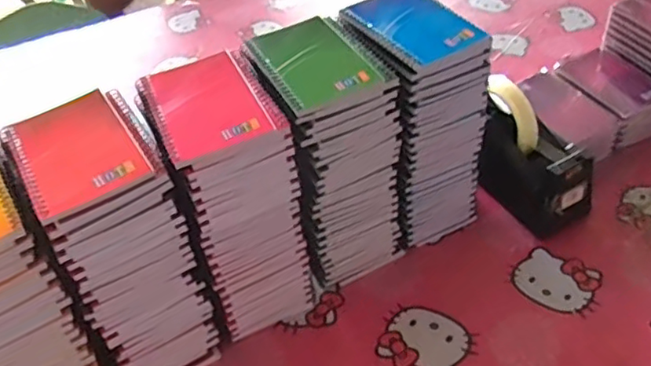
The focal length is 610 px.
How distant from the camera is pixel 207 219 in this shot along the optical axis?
1.647ft

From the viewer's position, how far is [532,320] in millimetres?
591

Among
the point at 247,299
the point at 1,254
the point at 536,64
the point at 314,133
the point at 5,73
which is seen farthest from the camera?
the point at 5,73

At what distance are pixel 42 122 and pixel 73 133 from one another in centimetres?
3.8

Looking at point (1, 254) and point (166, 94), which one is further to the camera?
point (166, 94)

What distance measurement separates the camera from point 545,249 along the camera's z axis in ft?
2.12

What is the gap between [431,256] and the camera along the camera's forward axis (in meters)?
0.67

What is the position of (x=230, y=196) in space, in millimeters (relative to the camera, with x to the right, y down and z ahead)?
(-76, 11, 497)

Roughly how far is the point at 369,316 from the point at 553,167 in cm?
24.1

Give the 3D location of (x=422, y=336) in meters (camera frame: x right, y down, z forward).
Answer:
(0.096, 0.150, 0.591)

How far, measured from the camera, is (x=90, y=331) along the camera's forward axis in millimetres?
513

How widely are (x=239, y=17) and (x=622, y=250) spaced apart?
30.14 inches

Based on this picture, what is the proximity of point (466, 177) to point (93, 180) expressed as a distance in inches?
14.72

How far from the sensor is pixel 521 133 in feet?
2.12

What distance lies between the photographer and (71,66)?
1.06m

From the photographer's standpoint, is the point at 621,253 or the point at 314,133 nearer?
the point at 314,133

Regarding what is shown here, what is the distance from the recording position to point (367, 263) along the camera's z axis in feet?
2.12

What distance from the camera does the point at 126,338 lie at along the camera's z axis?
53.6cm

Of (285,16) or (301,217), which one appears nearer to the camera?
(301,217)

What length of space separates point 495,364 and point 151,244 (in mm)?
329

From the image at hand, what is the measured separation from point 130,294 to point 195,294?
6.1 cm

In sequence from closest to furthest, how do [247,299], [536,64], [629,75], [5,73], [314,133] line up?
[314,133], [247,299], [629,75], [536,64], [5,73]

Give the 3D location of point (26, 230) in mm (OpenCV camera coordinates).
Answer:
(-207, 33, 436)
